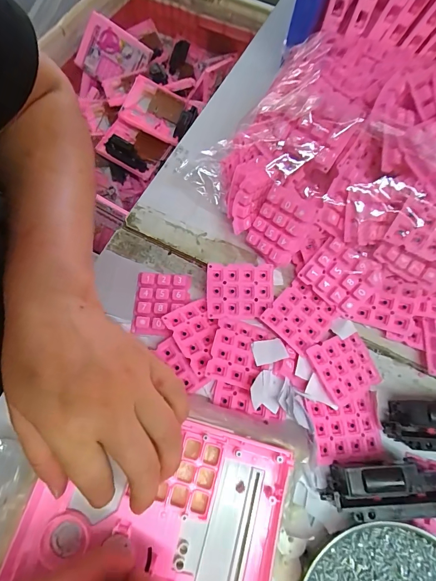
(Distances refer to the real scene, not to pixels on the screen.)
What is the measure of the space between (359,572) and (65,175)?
37.6cm

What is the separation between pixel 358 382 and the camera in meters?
0.277

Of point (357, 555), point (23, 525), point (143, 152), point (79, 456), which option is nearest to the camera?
point (79, 456)

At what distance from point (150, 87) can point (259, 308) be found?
0.702m

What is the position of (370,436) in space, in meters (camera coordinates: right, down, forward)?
(0.123, 0.118, 0.269)

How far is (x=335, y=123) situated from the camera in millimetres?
258

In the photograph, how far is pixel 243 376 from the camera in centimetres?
26.8

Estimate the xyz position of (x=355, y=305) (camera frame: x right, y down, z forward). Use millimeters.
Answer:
(120, 13, 290)

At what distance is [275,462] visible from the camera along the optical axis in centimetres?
23.8

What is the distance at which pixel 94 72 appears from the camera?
0.877 meters

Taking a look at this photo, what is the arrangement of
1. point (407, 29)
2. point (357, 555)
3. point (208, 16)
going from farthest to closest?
point (208, 16) → point (407, 29) → point (357, 555)

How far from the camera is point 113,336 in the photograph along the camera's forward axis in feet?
0.741

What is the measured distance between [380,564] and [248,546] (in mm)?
102

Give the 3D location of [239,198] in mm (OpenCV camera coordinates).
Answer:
(19, -80, 291)

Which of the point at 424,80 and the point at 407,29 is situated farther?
the point at 407,29

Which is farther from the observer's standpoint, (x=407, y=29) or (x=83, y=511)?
(x=407, y=29)

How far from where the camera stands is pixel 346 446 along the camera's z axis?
262 mm

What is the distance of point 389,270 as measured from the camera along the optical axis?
29.3 centimetres

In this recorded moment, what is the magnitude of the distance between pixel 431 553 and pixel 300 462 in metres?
0.114

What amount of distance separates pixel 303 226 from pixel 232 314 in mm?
96

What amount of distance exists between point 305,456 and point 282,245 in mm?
167

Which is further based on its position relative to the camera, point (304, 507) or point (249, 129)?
point (249, 129)

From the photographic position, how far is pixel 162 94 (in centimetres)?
76.2
